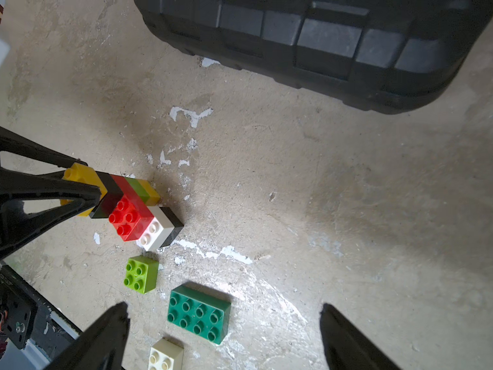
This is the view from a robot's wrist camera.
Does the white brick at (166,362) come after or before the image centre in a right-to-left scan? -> after
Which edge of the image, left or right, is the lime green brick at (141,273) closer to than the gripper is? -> left
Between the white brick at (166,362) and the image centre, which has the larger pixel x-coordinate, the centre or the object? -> the centre
